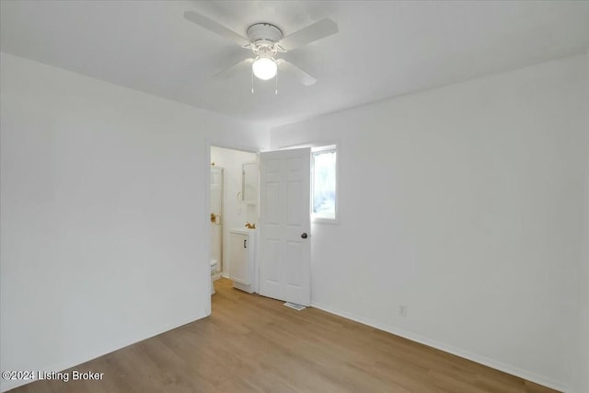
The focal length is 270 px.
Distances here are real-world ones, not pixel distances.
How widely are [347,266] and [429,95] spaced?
2085 mm

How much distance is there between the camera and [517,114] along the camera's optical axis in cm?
224

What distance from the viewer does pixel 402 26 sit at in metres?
1.67

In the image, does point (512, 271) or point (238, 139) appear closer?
point (512, 271)

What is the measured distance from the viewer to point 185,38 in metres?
1.80

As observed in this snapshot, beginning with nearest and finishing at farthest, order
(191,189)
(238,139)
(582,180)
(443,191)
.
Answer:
(582,180), (443,191), (191,189), (238,139)

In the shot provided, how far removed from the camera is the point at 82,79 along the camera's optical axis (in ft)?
7.78

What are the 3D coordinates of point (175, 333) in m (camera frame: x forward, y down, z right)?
(2.84, 1.46, -1.27)

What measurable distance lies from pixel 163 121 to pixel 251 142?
127 centimetres

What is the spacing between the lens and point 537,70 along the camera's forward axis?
84.7 inches

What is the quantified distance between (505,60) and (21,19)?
3.36 meters

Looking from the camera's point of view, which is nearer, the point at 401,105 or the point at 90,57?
the point at 90,57

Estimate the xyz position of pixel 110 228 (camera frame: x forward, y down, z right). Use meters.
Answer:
(2.52, 0.30, -1.73)

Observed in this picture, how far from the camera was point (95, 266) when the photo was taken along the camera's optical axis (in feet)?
7.97

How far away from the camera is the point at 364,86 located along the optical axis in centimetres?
260

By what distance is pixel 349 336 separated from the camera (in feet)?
9.20

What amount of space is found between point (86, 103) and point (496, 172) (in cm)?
367

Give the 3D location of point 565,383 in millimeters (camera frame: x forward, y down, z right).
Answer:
(2016, 1411, 2046)

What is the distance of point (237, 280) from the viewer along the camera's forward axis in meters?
4.13

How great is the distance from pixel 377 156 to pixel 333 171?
67 centimetres

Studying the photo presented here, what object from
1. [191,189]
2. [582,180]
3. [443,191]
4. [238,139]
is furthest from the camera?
[238,139]

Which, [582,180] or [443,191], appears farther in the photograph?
[443,191]

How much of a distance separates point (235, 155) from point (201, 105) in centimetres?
157
